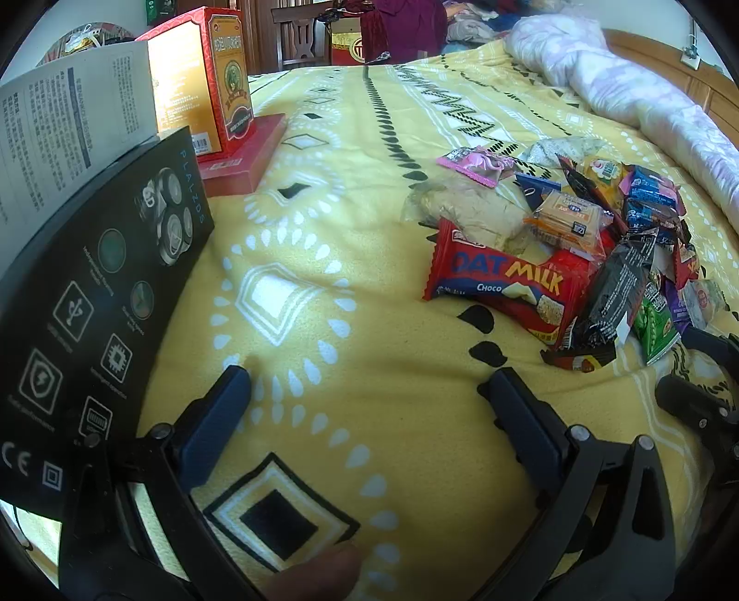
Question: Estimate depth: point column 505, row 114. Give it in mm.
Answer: Somewhere near 374 mm.

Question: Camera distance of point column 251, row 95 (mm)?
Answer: 459 mm from the camera.

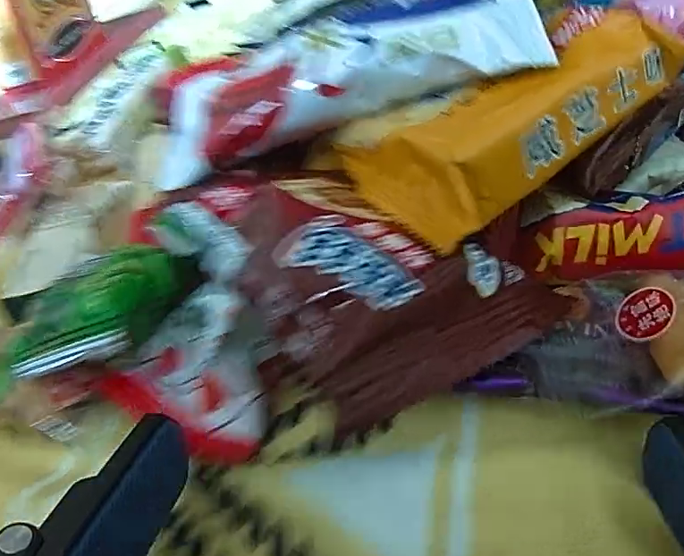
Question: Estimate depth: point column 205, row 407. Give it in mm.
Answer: Somewhere near 127 mm.

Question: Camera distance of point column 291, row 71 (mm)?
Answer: 135 mm from the camera.

